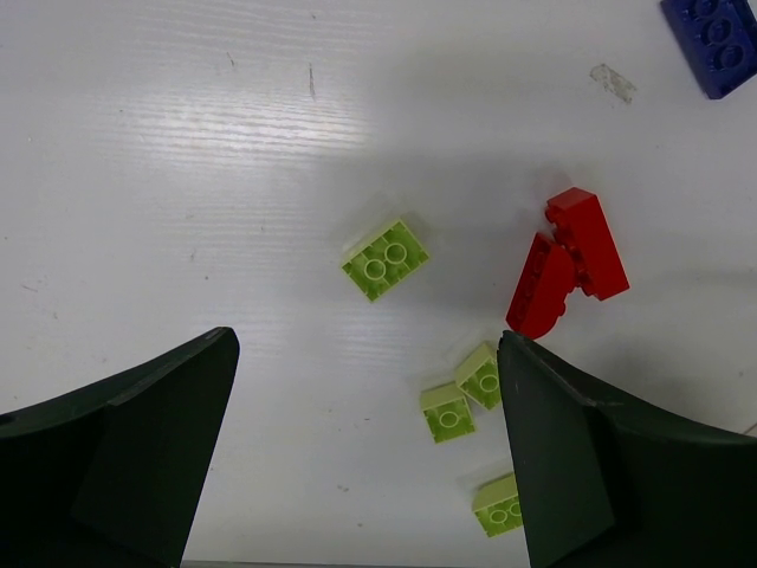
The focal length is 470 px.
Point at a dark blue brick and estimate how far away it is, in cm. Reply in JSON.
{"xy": [716, 30], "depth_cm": 24.9}
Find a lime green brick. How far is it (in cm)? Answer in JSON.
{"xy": [393, 253], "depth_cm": 28.1}
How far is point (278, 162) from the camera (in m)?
0.281
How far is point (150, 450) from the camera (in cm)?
9.7
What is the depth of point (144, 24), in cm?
25.6
